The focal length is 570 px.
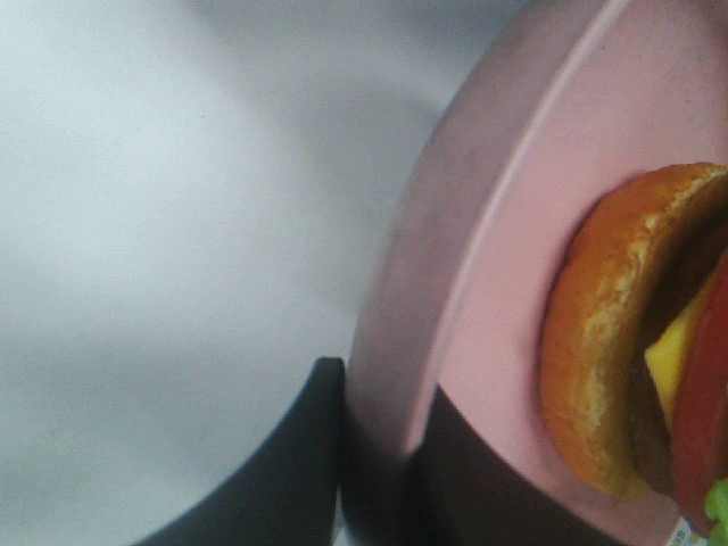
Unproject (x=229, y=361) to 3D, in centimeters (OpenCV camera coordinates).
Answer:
(-6.1, 5.0, 25.7)

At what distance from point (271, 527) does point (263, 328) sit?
8.01 inches

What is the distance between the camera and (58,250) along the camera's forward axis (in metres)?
0.208

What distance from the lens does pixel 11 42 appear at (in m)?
0.185

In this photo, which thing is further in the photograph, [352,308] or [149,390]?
[352,308]

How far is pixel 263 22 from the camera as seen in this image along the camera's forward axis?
9.01 inches

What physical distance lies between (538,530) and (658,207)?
0.309 feet

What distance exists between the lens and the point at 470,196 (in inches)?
2.96

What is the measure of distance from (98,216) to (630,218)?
0.588 ft

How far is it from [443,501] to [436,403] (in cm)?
3.0

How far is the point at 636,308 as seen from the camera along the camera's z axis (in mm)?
130

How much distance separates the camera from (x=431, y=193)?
0.270 ft

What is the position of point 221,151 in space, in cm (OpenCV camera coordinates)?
(-5.8, -4.0, 23.1)

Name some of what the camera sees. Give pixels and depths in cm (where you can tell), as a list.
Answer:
- plate (499,228)
- burger (602,341): 13.1 cm

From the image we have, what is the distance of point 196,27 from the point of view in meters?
0.215

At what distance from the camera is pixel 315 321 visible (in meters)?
0.277

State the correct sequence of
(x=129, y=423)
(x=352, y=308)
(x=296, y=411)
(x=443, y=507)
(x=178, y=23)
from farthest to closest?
(x=352, y=308)
(x=129, y=423)
(x=178, y=23)
(x=296, y=411)
(x=443, y=507)
